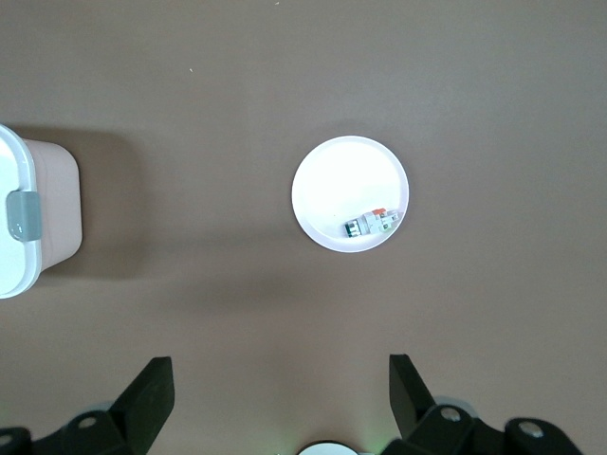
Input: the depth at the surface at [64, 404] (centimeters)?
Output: The surface at [64, 404] sits 69.3cm from the camera.
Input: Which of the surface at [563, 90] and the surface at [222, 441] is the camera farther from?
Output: Given the surface at [563, 90] and the surface at [222, 441], the farther one from the lens is the surface at [222, 441].
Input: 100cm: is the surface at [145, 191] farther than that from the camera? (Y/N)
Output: N
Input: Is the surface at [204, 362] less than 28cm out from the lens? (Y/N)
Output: N
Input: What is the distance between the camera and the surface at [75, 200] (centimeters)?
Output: In this image, the depth of the surface at [75, 200] is roughly 59.6cm.
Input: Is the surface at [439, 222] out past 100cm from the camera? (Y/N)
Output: N
